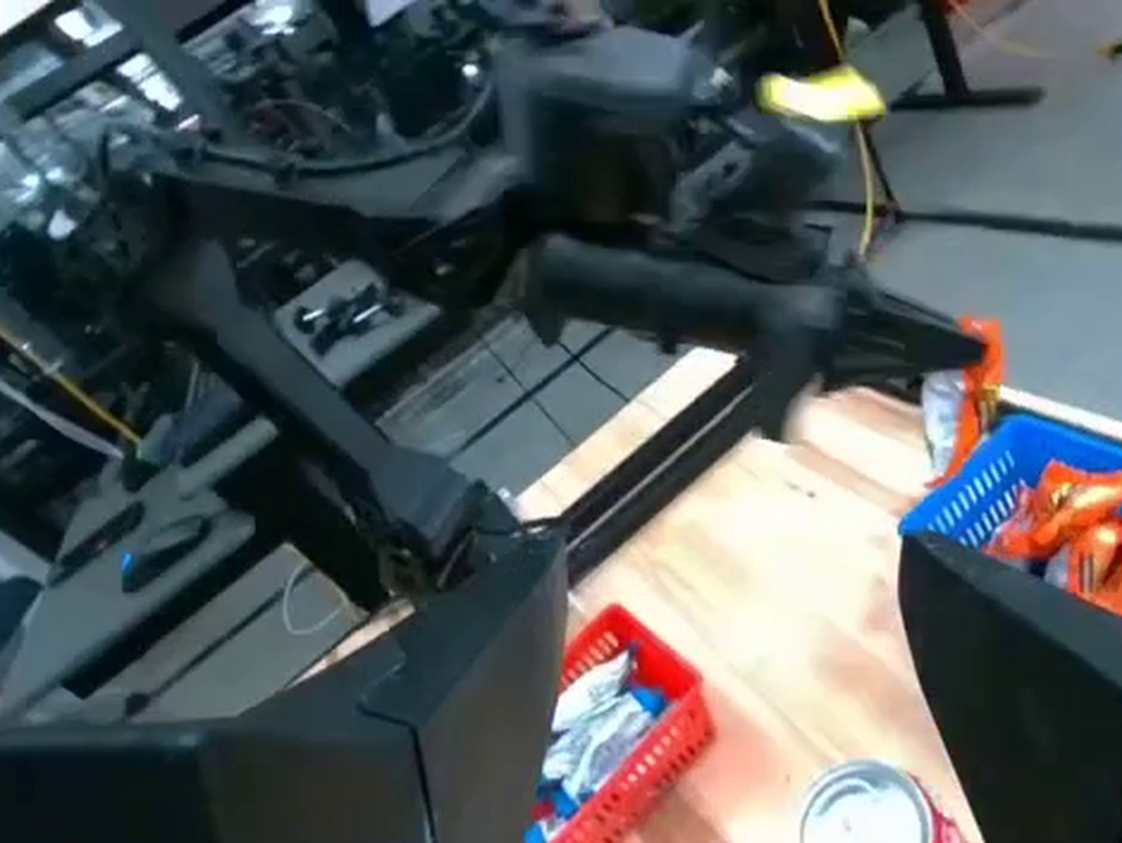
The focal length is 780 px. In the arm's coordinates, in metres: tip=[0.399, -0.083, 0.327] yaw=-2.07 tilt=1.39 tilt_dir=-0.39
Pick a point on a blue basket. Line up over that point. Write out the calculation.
Blue basket: pixel (968, 509)
Where the gripper would land: below the image
Offset right in the image ≈ 0.042 m
Offset up in the image ≈ 0.300 m
Image right, in the arm's axes = (cos(yaw), sin(yaw)) = (cos(-2.07), sin(-2.07)) = (-0.479, -0.878)
Image up, in the arm's axes = (-sin(yaw), cos(yaw)) = (0.878, -0.479)
Move = offset right × image right + offset up × image up = 0.042 × (-0.479, -0.878) + 0.300 × (0.878, -0.479) = (0.243, -0.181) m
Goal = tip + move = (0.399, -0.083) + (0.243, -0.181) = (0.642, -0.264) m
Distance to move = √(0.243² + (-0.181)²) = 0.303 m
Lined up to begin with (within 0.02 m)? 0.303 ≥ 0.02, so no
